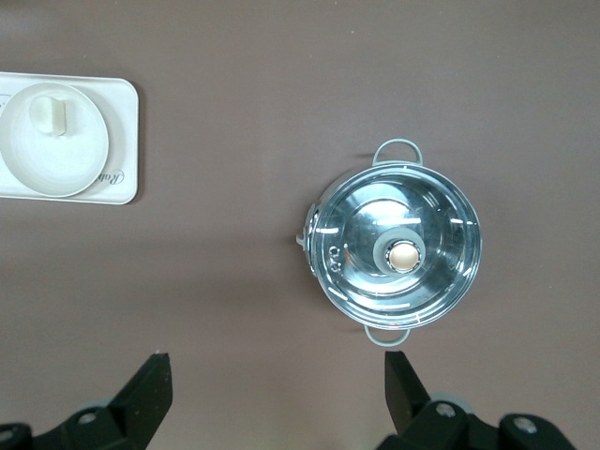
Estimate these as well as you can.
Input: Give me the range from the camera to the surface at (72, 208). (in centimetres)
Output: I'd estimate 66.6 centimetres.
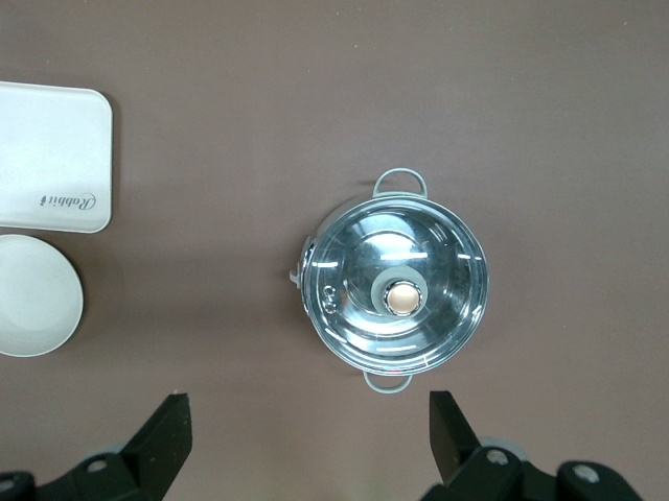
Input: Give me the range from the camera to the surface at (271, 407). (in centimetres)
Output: I'd estimate 68.7 centimetres.
